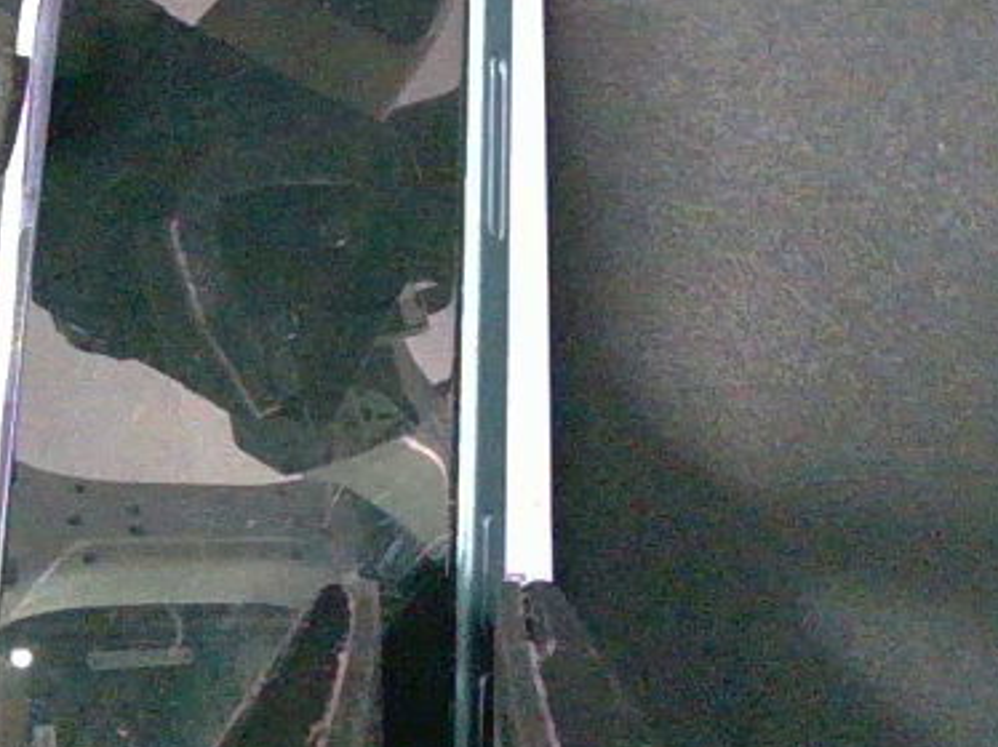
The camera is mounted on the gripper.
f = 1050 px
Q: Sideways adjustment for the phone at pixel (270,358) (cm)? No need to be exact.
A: Maybe 2 centimetres left.
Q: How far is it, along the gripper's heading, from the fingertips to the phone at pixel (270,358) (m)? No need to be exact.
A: I'd say 0.03 metres.
